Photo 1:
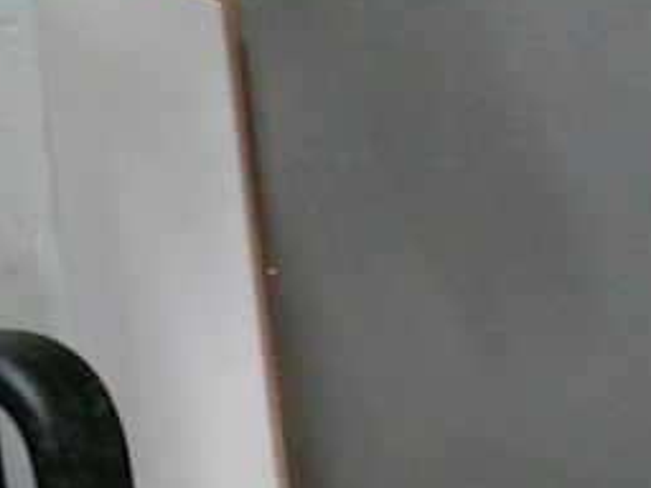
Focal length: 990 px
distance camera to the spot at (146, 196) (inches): 9.8
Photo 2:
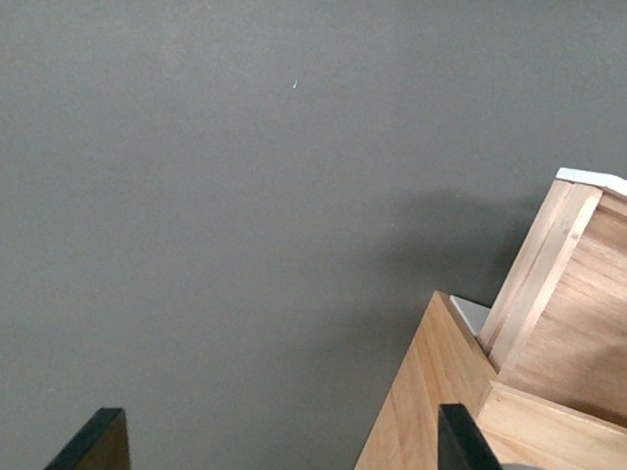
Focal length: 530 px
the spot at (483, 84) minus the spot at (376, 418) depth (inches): -3.4
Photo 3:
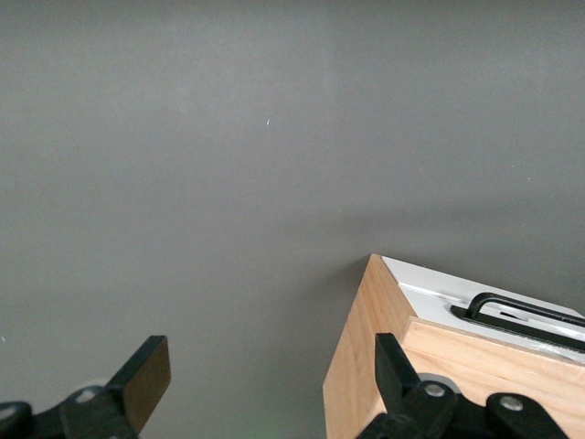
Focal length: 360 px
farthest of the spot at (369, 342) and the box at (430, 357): spot at (369, 342)
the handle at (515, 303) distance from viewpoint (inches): 15.7
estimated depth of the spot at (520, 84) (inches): 19.3
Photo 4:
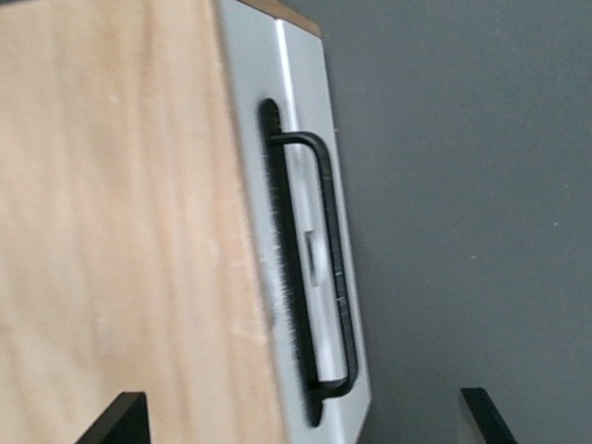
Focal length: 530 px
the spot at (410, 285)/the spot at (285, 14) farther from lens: spot at (410, 285)
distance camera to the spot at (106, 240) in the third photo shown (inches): 21.9
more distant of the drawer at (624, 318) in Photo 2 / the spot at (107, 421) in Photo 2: drawer at (624, 318) in Photo 2
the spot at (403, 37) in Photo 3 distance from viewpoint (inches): 18.8
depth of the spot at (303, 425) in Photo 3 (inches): 25.2
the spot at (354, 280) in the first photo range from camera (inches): 11.4
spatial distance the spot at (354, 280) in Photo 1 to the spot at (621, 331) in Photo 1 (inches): 3.1
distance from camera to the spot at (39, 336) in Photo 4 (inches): 12.9
